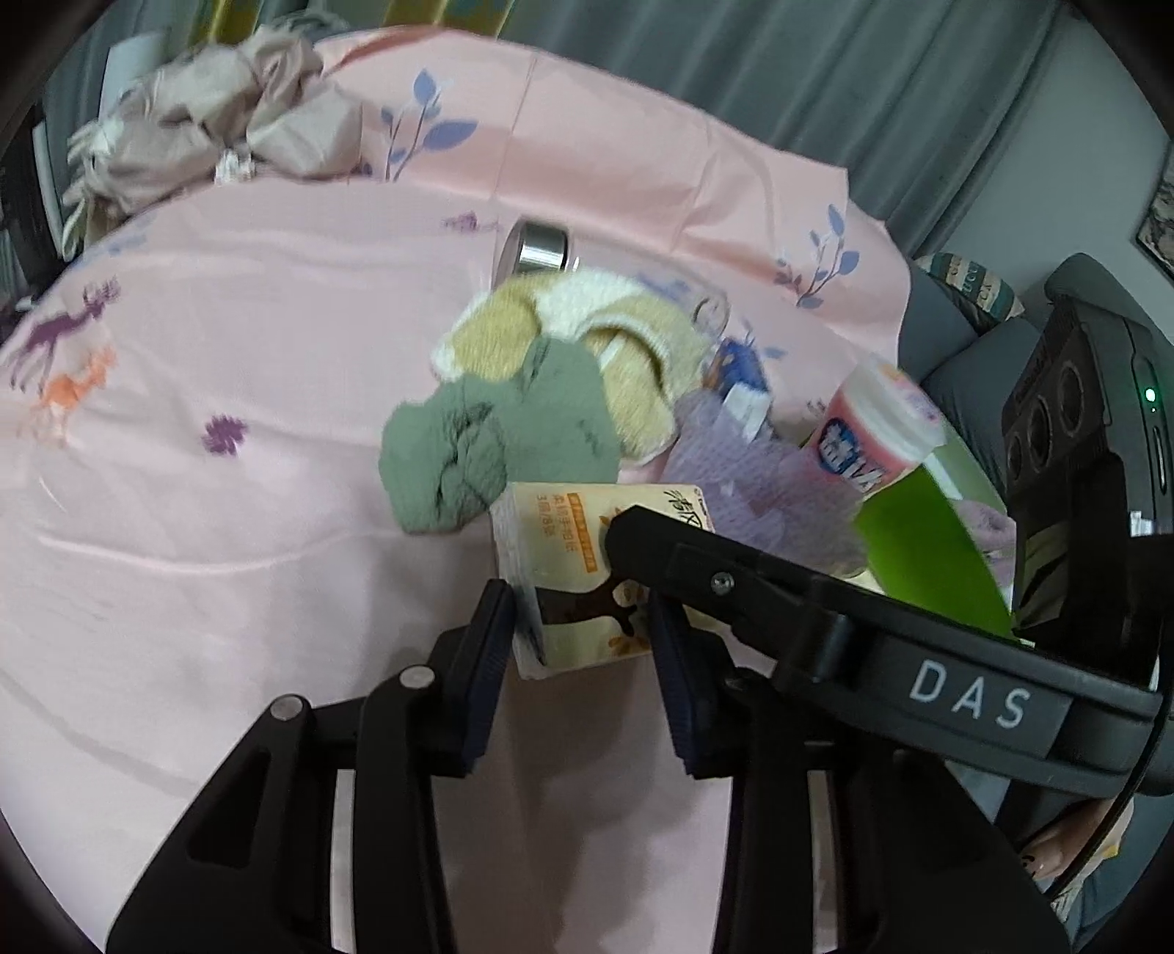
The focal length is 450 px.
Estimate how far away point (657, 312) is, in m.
0.202
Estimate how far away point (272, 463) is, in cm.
15.1
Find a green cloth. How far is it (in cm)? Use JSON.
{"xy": [540, 425], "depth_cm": 15.0}
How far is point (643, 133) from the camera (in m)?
0.429
